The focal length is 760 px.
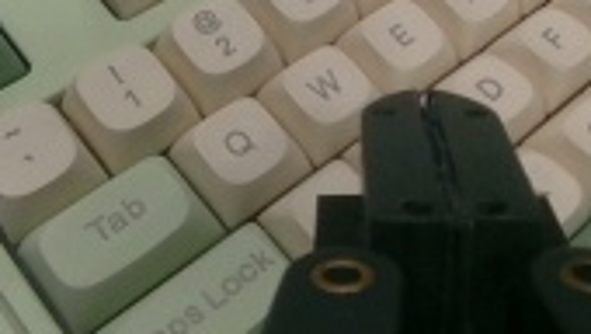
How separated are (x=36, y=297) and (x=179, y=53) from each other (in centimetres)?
4.6

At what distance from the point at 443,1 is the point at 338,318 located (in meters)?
0.09

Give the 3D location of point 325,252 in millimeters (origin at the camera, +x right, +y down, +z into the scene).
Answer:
(3, 8, 75)

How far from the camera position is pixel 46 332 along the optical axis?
0.383 ft

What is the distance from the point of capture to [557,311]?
0.07 m

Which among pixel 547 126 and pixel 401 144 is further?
pixel 547 126

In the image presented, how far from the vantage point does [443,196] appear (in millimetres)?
79

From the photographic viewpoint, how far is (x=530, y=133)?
0.14 meters

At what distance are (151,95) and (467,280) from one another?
70mm

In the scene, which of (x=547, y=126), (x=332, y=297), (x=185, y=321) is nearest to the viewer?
(x=332, y=297)

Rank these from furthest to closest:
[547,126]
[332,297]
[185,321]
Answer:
1. [547,126]
2. [185,321]
3. [332,297]

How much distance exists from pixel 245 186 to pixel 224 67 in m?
0.02

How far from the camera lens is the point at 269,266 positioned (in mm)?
118

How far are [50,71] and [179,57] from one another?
2.4 centimetres

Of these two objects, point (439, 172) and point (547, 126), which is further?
point (547, 126)

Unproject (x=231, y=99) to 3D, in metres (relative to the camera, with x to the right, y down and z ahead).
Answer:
(-0.011, -0.012, 0.135)

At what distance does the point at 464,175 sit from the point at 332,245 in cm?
1.6

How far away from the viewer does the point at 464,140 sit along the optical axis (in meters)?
0.09

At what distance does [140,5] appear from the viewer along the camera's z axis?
14.4 cm

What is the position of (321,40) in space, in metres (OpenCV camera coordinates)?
(0.005, -0.024, 0.142)

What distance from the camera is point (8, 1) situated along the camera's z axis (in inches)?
5.62

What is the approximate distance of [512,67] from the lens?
138 millimetres
